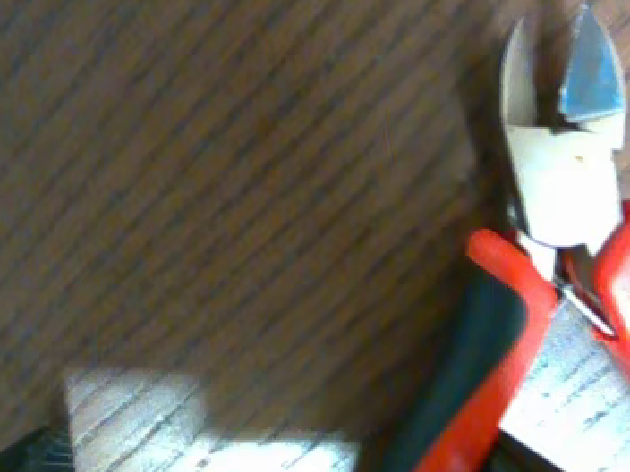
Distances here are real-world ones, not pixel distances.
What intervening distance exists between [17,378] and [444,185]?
0.241 feet

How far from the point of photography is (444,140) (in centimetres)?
8.5

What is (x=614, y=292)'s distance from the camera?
0.083 m

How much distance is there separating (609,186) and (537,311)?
0.063 ft

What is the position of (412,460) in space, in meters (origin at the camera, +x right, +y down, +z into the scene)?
(0.015, 0.034, 0.089)

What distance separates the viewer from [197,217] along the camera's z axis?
85 mm

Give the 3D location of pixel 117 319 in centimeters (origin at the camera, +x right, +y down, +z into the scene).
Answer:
(-3.1, 1.3, 8.8)

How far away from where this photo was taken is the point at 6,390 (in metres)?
0.090

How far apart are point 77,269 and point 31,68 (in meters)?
0.029

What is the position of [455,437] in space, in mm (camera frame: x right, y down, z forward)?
(20, 30, 86)

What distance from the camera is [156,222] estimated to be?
8.5 centimetres

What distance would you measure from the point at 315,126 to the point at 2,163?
0.046 meters

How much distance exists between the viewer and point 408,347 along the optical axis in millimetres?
92

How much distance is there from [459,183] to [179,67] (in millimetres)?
43

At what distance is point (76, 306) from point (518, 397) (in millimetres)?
72

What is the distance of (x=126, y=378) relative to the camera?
0.296ft

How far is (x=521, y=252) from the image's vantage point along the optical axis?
83 mm

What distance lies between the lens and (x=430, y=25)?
0.081m
